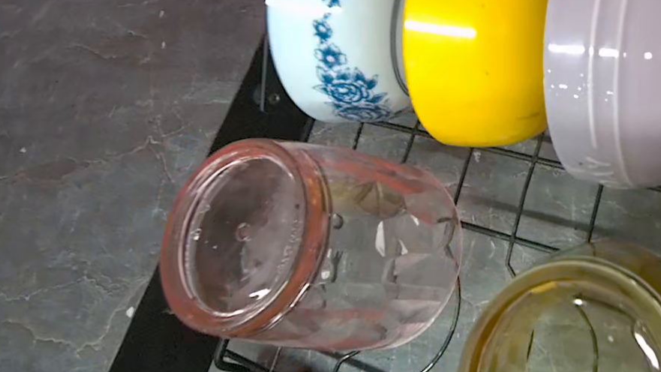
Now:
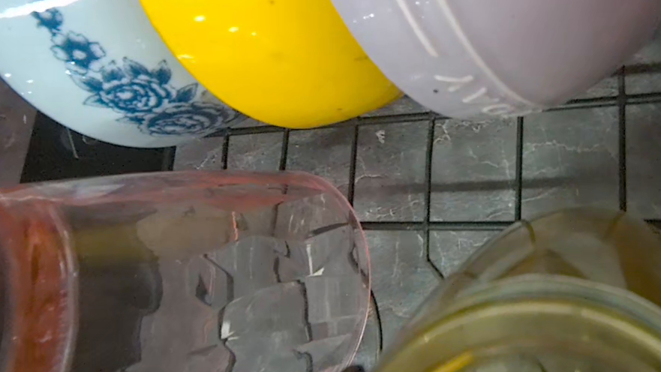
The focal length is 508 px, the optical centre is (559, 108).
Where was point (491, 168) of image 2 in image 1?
[560, 207]
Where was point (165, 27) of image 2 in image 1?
[412, 67]
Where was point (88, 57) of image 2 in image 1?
[334, 62]
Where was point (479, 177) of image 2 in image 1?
[550, 211]
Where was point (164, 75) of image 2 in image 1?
[372, 84]
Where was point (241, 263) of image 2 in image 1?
[400, 232]
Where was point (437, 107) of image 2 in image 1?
[573, 171]
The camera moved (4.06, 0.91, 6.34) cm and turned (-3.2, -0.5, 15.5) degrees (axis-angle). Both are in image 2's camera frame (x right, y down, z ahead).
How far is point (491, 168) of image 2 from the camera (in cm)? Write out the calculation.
In image 1: (560, 207)
Lens distortion: small, but non-square pixels can throw off triangulation
Depth by eye ≈ 19.8 cm
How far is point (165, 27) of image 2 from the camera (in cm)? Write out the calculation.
In image 1: (412, 67)
Lens distortion: small
Corrected for the turn = (412, 67) rotated by (3.2, 0.5, -15.5) degrees = (407, 79)
Shift in x = 407 - 165 = 242 px
Pixels from centre = 407 - 559 = -152 px
Depth = (focal length × move right - pixels from centre × move ahead) / shift = (508 × 4.06 - (-152) × 6.34) / 242 = (2062.48 - (-963.68)) / 242 = 3026.16 / 242 = 12.5 cm
